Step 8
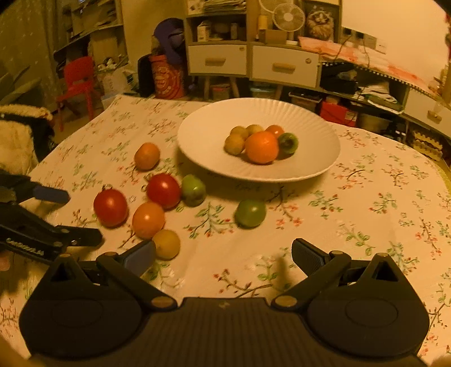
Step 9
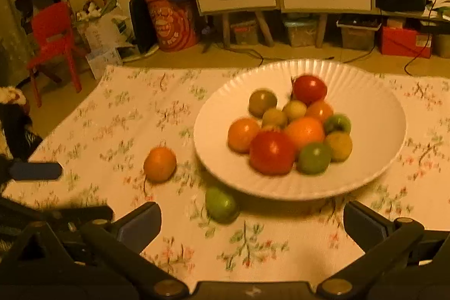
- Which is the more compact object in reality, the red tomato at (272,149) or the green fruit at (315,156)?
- The green fruit
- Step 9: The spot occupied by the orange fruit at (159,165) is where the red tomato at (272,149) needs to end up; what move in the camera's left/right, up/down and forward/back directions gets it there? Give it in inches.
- 4.3 inches left, then 0.7 inches down, then 1.8 inches forward
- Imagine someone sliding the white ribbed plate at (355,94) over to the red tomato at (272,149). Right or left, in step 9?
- Left
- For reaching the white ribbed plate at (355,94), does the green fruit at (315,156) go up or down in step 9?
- Up
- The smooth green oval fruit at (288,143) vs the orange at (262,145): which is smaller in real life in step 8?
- The smooth green oval fruit
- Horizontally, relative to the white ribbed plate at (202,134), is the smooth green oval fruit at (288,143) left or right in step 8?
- Right
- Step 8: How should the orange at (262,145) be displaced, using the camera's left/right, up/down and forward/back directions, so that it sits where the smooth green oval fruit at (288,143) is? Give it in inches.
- 1.4 inches right, then 0.2 inches up, then 0.2 inches forward
